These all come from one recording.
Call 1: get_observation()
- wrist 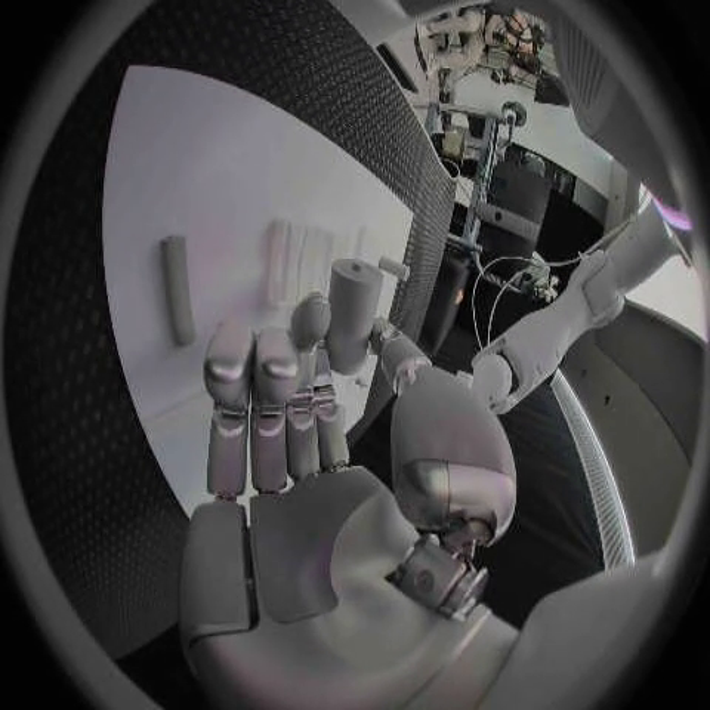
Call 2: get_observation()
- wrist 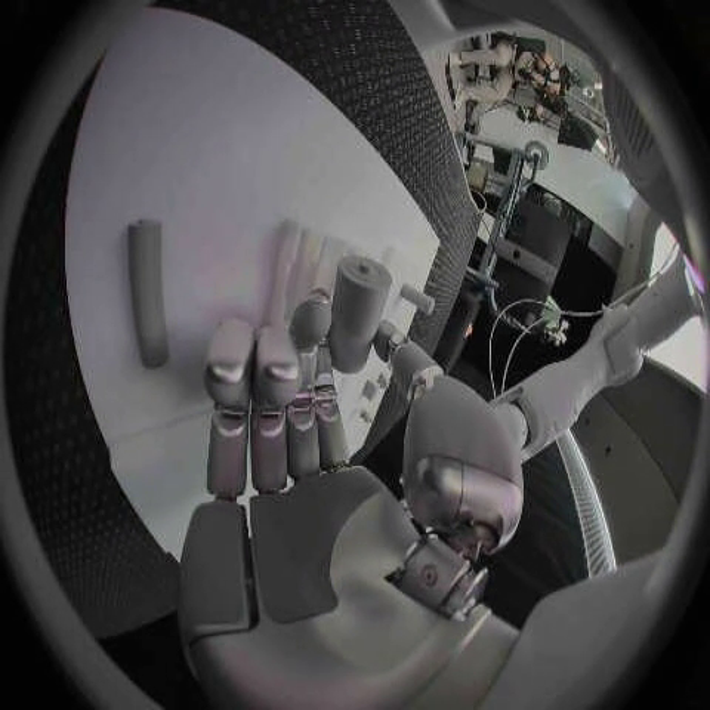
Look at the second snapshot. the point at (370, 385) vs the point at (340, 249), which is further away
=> The point at (370, 385)
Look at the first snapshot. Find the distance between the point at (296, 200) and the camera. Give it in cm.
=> 13.6 centimetres
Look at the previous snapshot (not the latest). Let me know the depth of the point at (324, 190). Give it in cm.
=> 15.2 centimetres
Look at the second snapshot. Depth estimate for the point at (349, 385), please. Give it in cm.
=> 24.8 centimetres
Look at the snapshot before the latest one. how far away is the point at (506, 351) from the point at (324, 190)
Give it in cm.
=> 37.8 centimetres
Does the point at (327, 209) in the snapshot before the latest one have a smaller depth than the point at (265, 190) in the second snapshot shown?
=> No
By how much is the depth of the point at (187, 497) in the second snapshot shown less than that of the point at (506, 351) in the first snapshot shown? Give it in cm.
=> 20.4 centimetres
